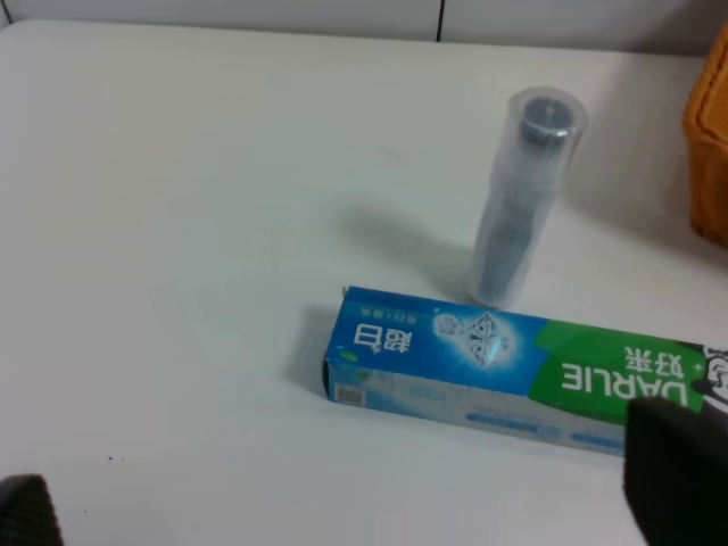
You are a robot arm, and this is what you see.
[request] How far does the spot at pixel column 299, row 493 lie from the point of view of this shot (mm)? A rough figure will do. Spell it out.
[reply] Three hundred ninety millimetres
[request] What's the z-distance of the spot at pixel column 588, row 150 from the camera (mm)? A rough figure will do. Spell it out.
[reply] Six hundred ten millimetres
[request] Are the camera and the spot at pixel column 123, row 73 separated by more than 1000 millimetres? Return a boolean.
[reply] False
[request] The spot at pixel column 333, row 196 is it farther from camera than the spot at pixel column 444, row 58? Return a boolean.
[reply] False
